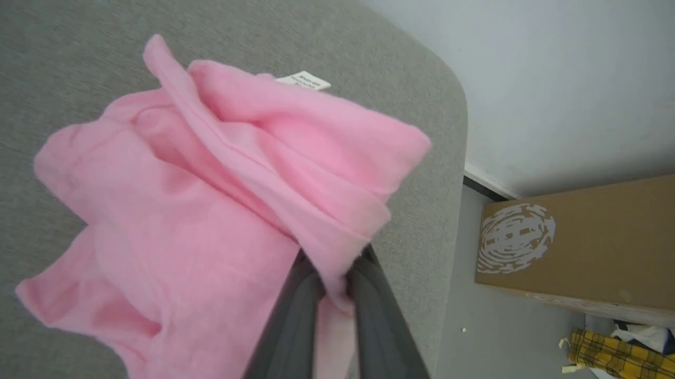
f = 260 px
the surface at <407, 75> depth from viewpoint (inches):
11.9
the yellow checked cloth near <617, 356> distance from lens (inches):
24.9
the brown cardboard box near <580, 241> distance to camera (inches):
21.7
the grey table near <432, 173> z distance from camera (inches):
10.9
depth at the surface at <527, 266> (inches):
25.0
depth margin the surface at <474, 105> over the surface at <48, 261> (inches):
14.8
